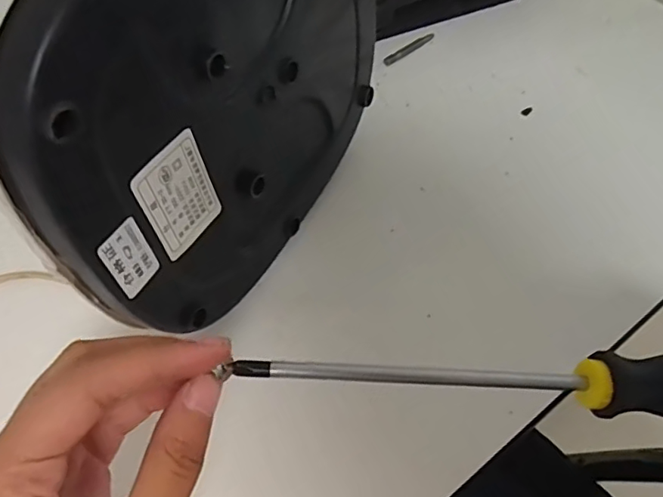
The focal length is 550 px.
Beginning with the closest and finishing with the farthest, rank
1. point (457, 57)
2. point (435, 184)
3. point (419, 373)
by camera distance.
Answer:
1. point (419, 373)
2. point (435, 184)
3. point (457, 57)

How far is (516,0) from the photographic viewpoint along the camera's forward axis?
45.2cm

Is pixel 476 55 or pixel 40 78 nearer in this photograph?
pixel 40 78

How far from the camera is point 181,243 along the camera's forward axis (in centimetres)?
23.8

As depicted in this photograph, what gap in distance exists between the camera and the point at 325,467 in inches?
10.71

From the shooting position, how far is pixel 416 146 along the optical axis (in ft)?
1.201

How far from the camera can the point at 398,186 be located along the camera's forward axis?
0.352 metres

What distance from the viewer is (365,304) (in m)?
0.315

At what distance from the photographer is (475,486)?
46.2 cm

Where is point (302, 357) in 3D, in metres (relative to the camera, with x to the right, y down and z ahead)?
(-0.016, 0.061, 0.305)

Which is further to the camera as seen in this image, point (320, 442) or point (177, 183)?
point (320, 442)

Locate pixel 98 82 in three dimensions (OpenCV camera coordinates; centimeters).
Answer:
(-7.3, -5.2, 17.2)

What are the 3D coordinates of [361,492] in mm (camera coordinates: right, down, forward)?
(15, 119, 269)

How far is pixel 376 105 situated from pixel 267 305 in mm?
168

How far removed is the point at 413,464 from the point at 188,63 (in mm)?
210

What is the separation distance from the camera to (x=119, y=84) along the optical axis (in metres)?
0.179

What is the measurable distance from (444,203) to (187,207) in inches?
6.90

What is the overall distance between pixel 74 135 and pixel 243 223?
119mm

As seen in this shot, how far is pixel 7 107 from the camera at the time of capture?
161mm

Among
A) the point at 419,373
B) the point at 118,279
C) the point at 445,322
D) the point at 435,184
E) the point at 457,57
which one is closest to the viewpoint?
the point at 419,373

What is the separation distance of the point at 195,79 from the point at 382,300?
164mm

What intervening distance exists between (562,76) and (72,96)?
35.7 cm
